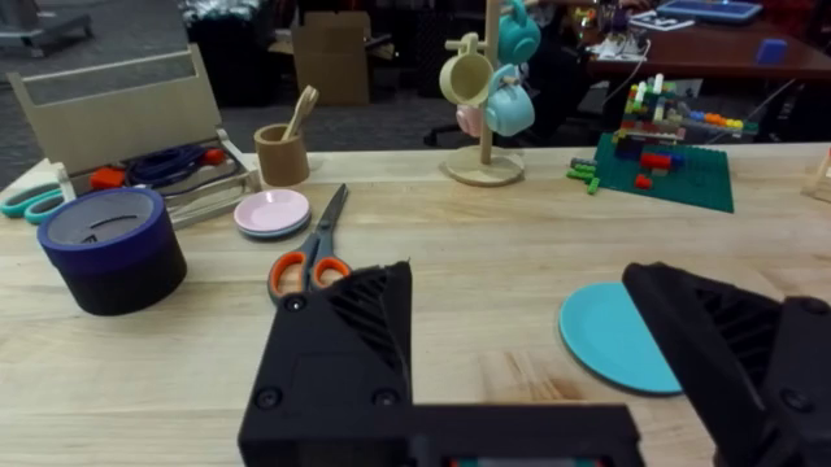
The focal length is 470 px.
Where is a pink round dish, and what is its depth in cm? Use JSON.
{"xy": [273, 209], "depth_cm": 53.0}
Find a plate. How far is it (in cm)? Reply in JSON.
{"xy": [607, 336], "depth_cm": 38.2}
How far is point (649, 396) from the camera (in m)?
0.340
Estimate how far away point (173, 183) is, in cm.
52.5
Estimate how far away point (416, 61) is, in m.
3.424
